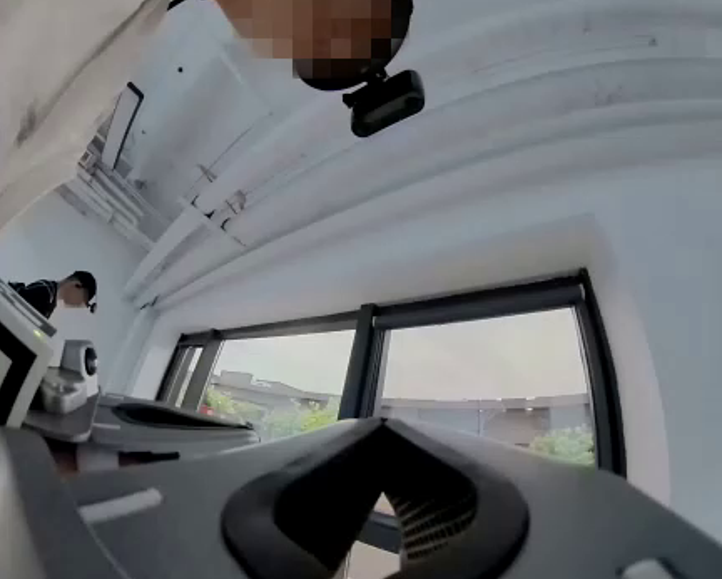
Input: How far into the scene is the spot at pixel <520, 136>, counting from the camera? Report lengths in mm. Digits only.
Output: 567
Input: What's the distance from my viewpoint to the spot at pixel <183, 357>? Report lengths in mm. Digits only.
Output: 2246
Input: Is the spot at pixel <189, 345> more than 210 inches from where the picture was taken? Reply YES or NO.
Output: NO
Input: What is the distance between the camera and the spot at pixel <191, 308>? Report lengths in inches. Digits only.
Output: 68.8
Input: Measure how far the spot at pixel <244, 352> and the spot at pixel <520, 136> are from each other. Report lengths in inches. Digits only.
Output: 74.3
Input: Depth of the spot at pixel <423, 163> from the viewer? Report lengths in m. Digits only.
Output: 0.716
